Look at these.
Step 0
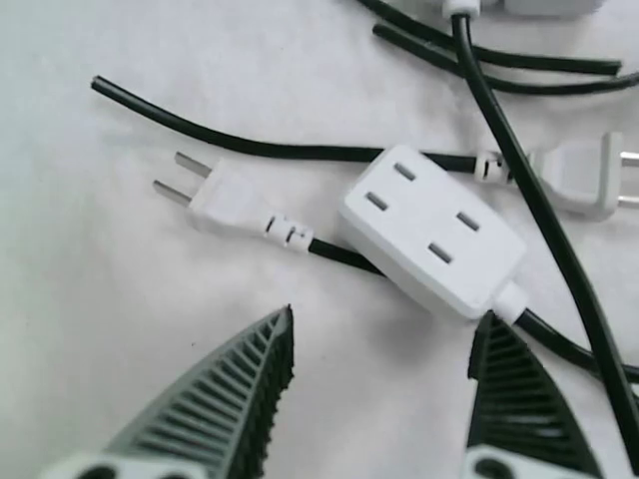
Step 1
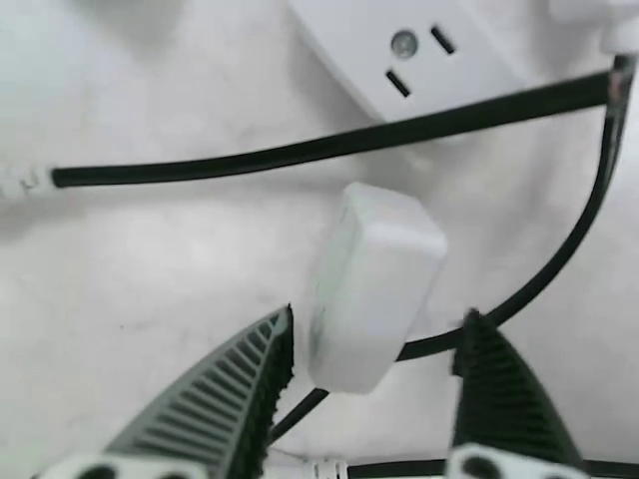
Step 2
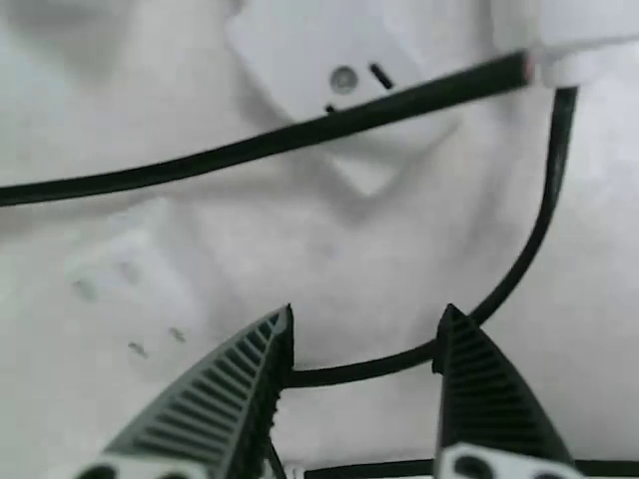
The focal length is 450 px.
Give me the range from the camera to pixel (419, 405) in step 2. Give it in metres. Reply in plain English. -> It's 0.143 m away.
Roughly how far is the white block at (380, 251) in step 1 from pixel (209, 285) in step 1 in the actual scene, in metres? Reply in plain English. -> Roughly 0.053 m in a straight line.
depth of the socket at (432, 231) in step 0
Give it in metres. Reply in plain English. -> Around 0.114 m.
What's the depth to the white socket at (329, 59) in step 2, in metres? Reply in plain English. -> About 0.085 m.
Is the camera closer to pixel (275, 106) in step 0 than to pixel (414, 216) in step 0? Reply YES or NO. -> NO.
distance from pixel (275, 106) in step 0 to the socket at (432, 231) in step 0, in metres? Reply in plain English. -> Just about 0.063 m.
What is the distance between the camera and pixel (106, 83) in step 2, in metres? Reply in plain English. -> I'd estimate 0.098 m.
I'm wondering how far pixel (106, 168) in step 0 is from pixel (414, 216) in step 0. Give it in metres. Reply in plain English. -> Best guess: 0.098 m.
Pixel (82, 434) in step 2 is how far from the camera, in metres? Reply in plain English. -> Looks like 0.144 m.
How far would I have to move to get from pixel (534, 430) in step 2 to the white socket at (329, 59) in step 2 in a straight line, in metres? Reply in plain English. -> About 0.077 m apart.
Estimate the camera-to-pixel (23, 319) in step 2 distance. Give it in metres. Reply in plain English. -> Its depth is about 0.123 m.
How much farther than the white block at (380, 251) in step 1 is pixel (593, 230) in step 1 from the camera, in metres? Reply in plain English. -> My estimate is 0.026 m.
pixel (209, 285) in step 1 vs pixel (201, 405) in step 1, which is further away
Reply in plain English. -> That's pixel (209, 285) in step 1.
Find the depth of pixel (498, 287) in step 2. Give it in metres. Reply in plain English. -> 0.121 m, roughly.
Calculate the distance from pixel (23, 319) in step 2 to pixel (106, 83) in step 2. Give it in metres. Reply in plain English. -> Close to 0.070 m.
